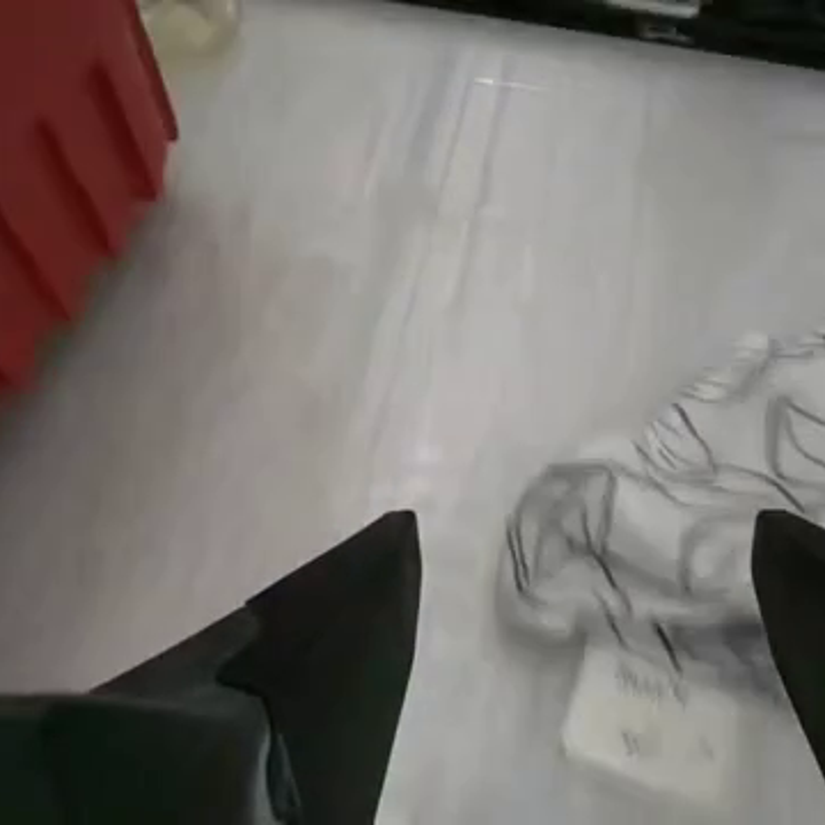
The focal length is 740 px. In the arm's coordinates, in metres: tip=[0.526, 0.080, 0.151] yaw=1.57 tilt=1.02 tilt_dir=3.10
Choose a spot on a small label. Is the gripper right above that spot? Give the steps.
Small label: pixel (647, 729)
Going straight down, the gripper lands at: (524, 769)
Gap right in the image ~ 0.036 m
Gap up in the image ~ 0.011 m
Image right, in the arm's axes = (cos(yaw), sin(yaw)) = (cos(1.57), sin(1.57)) = (0.001, 1.000)
Image up, in the arm's axes = (-sin(yaw), cos(yaw)) = (-1.000, 0.001)
Move = gap right * image right + gap up * image up = 0.036 * (0.001, 1.000) + 0.011 * (-1.000, 0.001) = (-0.011, 0.036) m
Goal = tip + move = (0.526, 0.080) + (-0.011, 0.036) = (0.515, 0.116) m
Length of the move = sqrt((-0.011)**2 + 0.036**2) = 0.038 m
Lined up (within 0.02 m)? 0.038 >= 0.02, so no
